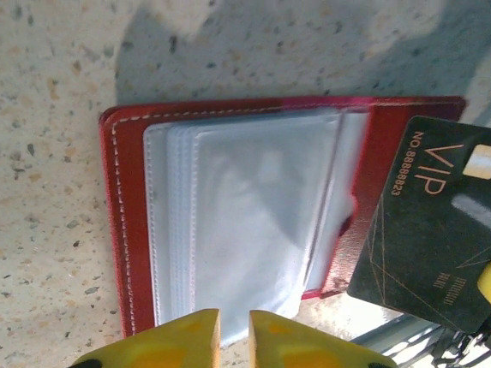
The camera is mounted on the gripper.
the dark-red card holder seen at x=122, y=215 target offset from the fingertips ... 3 cm to the left, 3 cm up, 2 cm forward
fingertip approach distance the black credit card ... 4 cm
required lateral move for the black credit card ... Right
